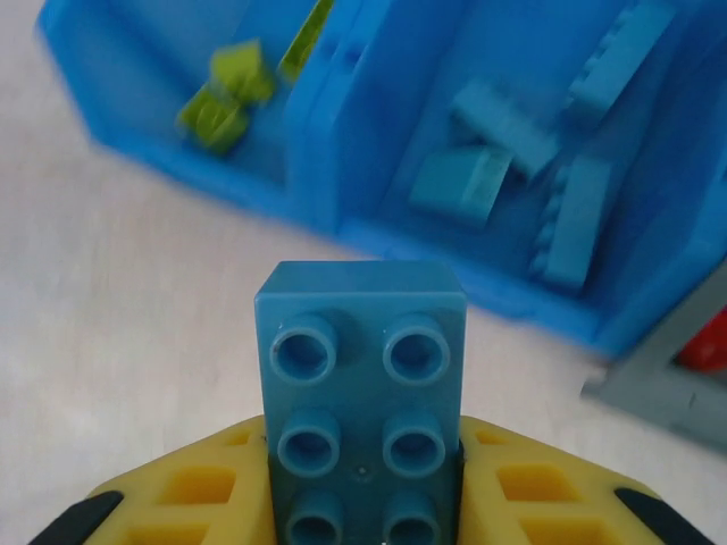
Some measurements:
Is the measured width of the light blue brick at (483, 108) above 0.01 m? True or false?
True.
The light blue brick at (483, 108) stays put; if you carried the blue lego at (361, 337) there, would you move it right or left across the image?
right
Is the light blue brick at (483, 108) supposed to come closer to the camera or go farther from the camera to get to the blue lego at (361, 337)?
closer
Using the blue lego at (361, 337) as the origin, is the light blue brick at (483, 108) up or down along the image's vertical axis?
up
